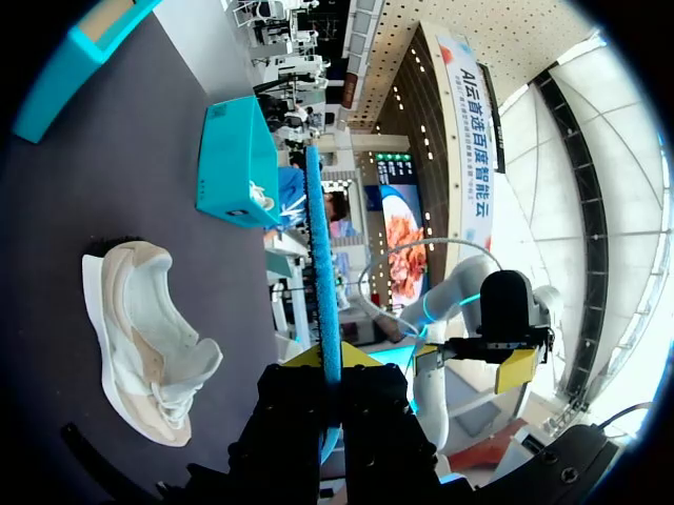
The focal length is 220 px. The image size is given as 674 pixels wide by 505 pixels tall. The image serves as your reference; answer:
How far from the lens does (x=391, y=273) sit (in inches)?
265.39

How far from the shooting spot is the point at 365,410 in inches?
2.43

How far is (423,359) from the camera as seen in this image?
187 mm

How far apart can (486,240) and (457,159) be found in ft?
8.224

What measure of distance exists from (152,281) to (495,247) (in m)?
7.320

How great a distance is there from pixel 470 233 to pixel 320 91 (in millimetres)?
5753

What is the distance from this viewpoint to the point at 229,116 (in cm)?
43.2

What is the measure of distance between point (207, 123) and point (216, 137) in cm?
6.4

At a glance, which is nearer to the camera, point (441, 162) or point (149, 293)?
point (149, 293)

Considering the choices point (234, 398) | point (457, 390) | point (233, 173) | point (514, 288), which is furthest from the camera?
point (457, 390)

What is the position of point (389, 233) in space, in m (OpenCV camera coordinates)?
(1.739, -0.791, 6.958)

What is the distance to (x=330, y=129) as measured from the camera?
7.030 m

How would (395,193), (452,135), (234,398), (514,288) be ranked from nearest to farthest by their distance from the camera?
1. (514,288)
2. (234,398)
3. (452,135)
4. (395,193)

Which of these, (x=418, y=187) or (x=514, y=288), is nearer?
(x=514, y=288)

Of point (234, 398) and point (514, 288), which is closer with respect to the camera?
point (514, 288)

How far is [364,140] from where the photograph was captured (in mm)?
6934

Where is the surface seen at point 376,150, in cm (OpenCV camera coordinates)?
(145.0, -370.9, 701.9)

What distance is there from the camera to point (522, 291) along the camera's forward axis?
0.173 metres

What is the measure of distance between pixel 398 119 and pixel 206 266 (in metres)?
8.534

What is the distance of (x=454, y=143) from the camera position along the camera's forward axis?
5065 millimetres

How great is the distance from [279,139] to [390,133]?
13.965 feet

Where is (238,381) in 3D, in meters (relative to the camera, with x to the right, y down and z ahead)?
(-0.277, 0.356, 0.528)

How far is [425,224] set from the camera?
6.952m
